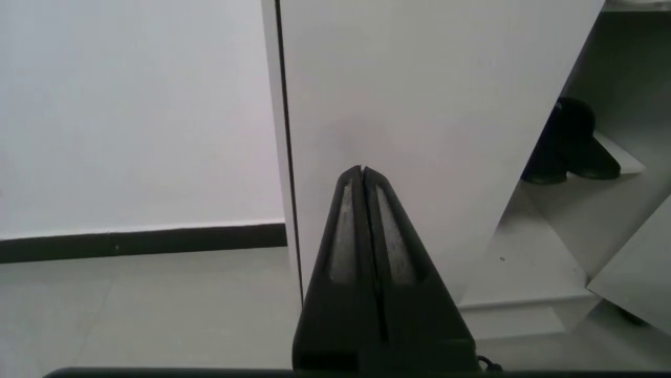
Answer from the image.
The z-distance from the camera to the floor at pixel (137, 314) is 72.5 centimeters.
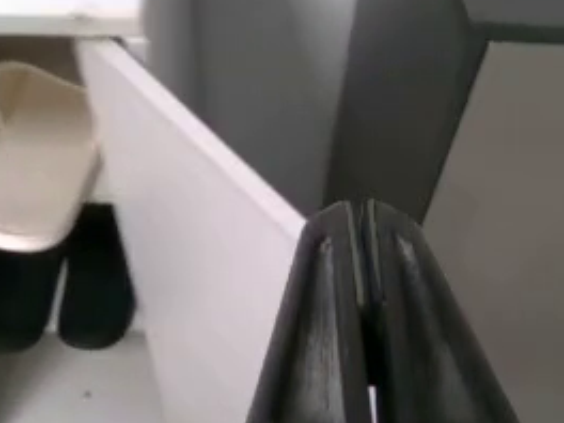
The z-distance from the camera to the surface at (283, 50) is 69.4 centimeters.
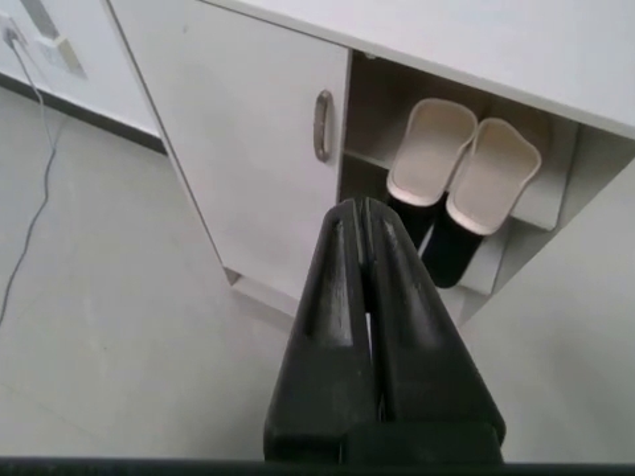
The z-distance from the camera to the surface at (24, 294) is 129.5 centimeters.
